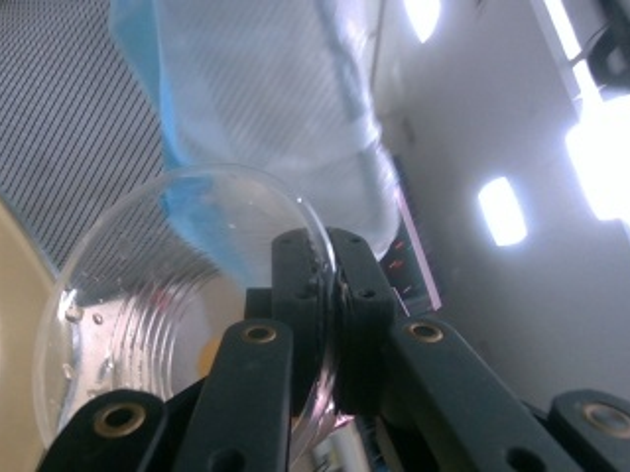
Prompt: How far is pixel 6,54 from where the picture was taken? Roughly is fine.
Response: Around 18 cm.

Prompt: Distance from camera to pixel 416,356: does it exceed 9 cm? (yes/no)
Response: no

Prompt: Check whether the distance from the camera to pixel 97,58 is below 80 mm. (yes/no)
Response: no

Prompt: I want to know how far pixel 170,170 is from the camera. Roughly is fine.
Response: It's roughly 15 cm from the lens.

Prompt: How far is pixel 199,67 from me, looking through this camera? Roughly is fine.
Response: Depth: 15 cm.

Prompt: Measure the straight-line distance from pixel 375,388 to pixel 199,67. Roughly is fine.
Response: 13 cm

